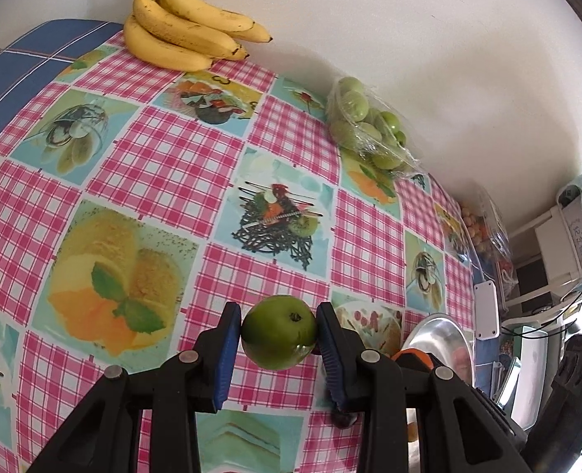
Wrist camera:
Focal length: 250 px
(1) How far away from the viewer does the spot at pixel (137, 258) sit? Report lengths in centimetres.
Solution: approx. 17.1 centimetres
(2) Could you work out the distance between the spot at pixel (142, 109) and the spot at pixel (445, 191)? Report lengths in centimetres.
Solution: approx. 60.2 centimetres
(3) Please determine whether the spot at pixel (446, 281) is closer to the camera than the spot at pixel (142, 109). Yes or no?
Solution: no
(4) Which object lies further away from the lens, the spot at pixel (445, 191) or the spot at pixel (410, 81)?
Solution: the spot at pixel (445, 191)
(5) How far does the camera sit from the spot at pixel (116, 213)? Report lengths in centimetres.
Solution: approx. 17.4 centimetres
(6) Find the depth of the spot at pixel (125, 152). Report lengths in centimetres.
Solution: approx. 19.6 centimetres
